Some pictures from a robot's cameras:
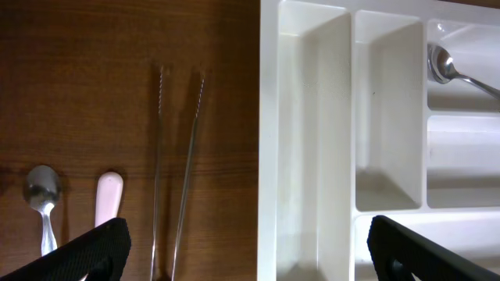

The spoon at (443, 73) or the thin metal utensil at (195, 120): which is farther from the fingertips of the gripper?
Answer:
spoon
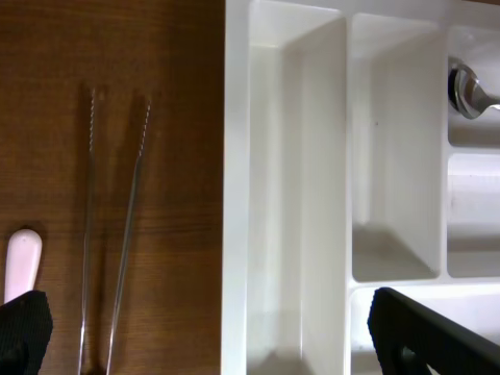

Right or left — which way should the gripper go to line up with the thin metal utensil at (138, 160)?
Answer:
left
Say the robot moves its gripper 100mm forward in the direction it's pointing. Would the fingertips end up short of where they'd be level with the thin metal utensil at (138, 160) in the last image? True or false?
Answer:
True.
